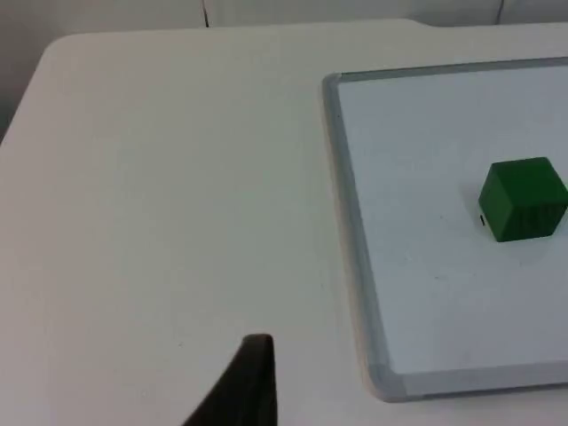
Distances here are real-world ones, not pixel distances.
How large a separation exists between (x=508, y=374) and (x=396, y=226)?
0.509ft

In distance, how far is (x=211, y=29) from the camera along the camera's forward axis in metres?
0.729

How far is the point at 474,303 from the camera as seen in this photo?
44.0 cm

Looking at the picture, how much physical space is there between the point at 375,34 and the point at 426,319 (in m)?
0.425

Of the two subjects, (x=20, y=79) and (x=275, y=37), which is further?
(x=20, y=79)

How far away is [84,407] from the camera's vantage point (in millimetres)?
394

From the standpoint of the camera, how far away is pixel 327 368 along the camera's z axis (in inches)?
16.05

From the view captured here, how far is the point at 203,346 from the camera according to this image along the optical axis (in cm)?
42.3

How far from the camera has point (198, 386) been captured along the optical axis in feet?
1.317

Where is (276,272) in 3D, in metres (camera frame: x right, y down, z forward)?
(-0.010, 0.042, 0.467)

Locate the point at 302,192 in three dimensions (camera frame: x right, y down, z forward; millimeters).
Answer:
(14, -30, 528)

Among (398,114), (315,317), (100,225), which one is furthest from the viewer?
(398,114)

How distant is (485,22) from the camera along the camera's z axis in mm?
764

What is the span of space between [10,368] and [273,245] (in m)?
0.228

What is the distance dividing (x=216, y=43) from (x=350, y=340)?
0.451 metres

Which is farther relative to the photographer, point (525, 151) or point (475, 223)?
point (525, 151)

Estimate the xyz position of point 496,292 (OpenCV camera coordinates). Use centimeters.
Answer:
(17.0, 5.6, 44.6)

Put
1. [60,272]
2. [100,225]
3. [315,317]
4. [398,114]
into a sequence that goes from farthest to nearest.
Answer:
[398,114], [100,225], [60,272], [315,317]

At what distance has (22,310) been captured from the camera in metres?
0.450

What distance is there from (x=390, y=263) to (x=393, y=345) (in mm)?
78

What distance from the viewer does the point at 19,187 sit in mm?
543

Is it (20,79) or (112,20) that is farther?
(20,79)

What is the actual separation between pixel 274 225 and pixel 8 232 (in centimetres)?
24.5
